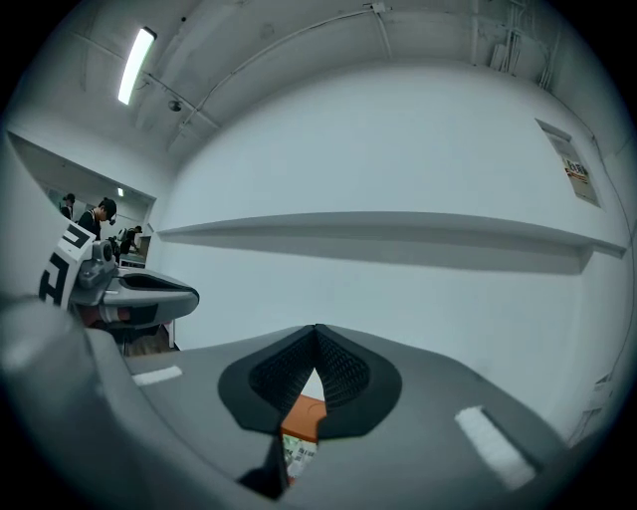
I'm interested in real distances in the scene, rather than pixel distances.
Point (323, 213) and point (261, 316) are 665 millimeters apart.
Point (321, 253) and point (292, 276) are 197 millimeters apart.
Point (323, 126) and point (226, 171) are 837 millimeters apart.
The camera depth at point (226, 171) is 1009 millimeters.
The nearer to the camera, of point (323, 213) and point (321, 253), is point (323, 213).
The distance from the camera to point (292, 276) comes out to 759 millimeters.
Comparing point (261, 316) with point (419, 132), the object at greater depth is point (261, 316).
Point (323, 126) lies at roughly 671 millimeters from the camera.
